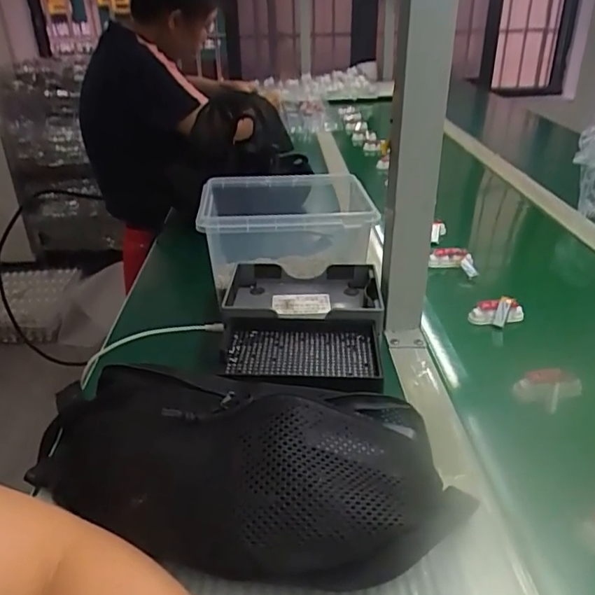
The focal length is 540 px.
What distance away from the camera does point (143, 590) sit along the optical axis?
26.4 cm

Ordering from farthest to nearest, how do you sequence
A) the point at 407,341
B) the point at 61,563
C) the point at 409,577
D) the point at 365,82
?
the point at 365,82 → the point at 407,341 → the point at 409,577 → the point at 61,563

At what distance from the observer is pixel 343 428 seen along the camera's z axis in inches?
13.45

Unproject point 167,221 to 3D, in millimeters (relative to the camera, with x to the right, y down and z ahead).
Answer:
(-205, -120, 854)

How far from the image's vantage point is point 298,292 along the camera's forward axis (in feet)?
1.91

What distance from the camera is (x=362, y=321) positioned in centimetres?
49.8

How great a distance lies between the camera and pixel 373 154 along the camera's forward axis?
1316mm

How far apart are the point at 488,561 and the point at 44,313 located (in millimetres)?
1851

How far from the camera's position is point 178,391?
37.3 cm

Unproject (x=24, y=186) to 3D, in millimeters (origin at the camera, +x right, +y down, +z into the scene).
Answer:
(-1112, -451, 2202)

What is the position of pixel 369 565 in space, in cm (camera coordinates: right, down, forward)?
(4.1, 15.3, 30.9)

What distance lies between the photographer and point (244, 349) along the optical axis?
0.48 metres

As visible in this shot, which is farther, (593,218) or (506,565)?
(593,218)

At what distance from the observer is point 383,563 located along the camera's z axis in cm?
30.8

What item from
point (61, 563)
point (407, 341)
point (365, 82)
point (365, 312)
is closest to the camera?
point (61, 563)

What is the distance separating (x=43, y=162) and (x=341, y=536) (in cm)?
222.3

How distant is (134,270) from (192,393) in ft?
4.91

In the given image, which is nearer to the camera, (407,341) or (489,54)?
(407,341)

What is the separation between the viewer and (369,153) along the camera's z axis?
1332 millimetres

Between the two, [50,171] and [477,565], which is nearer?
[477,565]

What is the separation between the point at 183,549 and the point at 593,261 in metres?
0.84

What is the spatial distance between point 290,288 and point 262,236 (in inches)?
6.58

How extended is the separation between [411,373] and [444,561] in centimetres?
20.9
